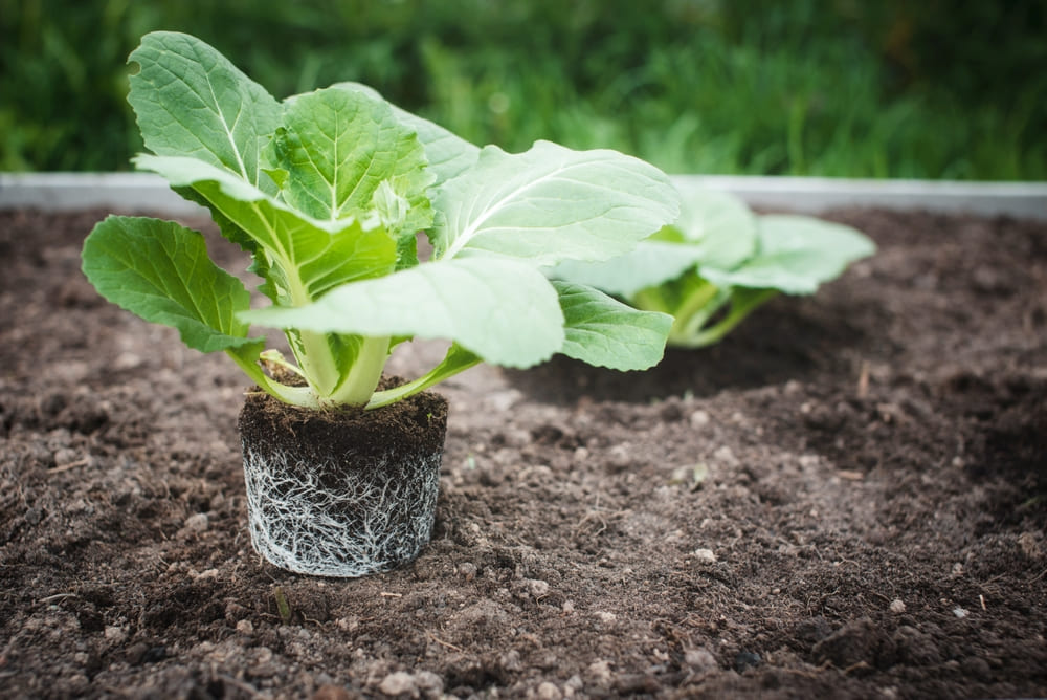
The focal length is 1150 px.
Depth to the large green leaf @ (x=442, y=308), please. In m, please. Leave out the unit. 0.325
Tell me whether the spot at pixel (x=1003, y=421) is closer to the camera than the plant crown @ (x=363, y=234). no
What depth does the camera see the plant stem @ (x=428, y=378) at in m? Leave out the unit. 0.401
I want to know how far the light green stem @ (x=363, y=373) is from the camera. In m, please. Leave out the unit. 0.392
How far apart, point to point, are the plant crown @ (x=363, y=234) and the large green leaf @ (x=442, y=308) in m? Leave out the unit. 0.049
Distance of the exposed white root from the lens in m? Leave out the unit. 0.401
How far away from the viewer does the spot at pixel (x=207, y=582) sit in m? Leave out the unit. 0.409
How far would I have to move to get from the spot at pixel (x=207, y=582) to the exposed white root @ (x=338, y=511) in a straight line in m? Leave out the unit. 0.055
